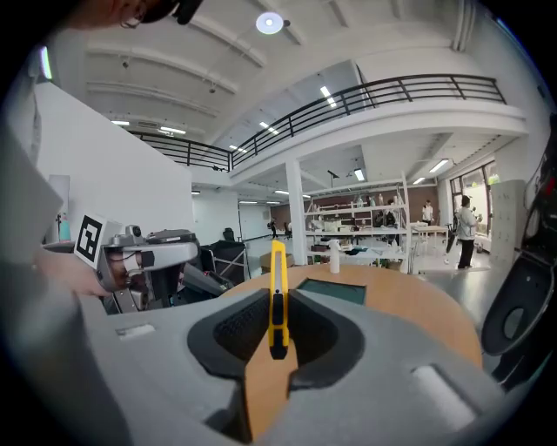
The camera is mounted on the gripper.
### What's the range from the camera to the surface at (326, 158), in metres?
3.15

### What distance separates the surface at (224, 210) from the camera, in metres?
4.97

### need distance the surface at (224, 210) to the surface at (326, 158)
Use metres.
4.04

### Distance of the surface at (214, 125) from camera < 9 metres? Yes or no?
yes

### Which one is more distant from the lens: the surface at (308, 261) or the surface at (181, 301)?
surface at (308, 261)

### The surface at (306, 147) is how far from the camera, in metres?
2.37

